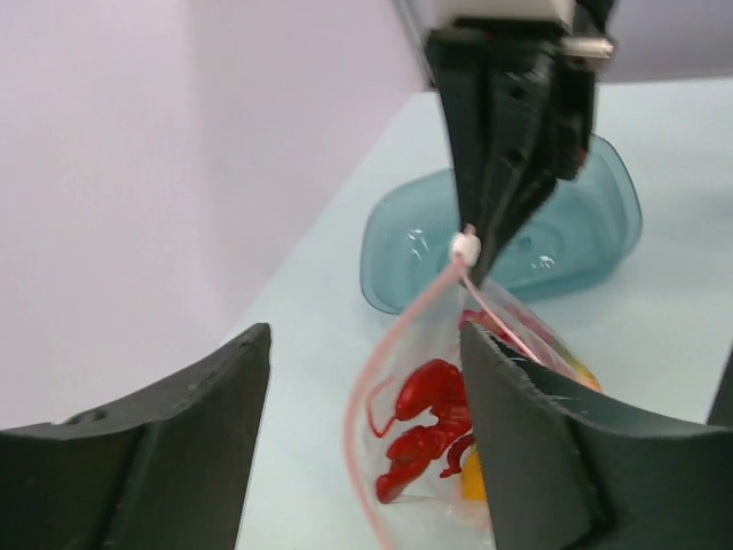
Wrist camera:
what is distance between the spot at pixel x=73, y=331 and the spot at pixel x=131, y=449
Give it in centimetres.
70.9 centimetres

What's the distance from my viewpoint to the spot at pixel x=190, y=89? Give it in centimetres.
69.1 centimetres

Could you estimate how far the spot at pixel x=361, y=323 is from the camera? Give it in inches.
27.5 inches

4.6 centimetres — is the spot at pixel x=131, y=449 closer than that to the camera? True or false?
false

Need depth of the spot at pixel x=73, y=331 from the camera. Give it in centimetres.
64.6 centimetres

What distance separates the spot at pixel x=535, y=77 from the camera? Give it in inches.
7.1 inches

